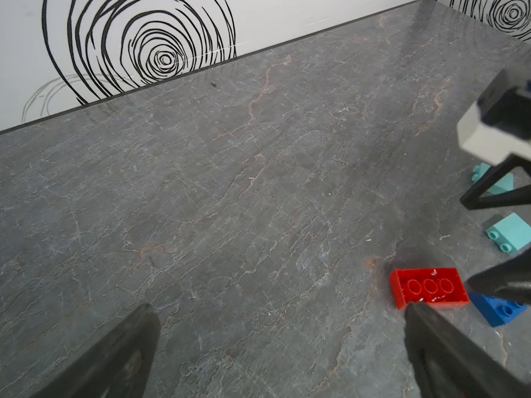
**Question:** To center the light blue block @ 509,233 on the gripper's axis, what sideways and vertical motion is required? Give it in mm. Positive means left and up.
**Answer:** (-262, -114)

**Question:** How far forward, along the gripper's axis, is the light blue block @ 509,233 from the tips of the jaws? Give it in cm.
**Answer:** 17.3

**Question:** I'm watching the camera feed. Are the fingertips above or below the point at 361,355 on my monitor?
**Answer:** above

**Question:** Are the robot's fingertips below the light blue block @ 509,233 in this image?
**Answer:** yes

